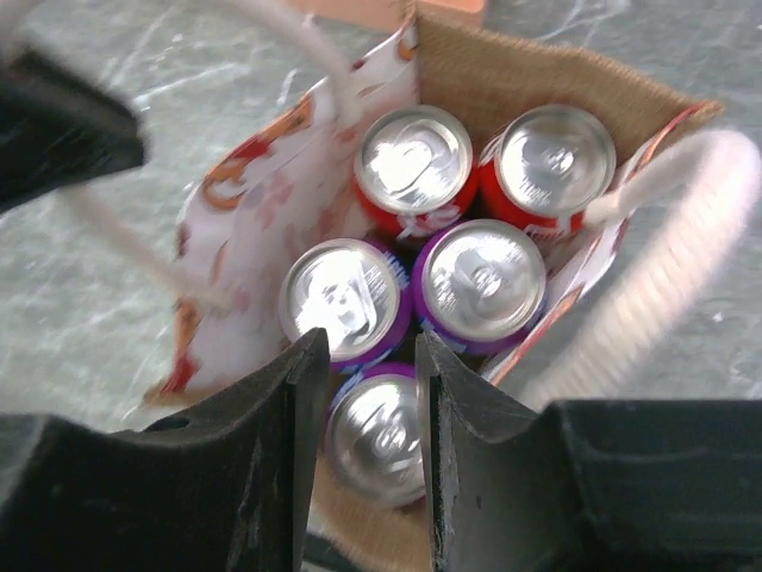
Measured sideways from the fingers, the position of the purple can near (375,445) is 3 millimeters left.
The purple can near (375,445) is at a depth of 204 millimeters.
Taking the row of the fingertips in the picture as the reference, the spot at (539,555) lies below it.
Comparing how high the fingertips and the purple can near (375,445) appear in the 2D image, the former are higher.
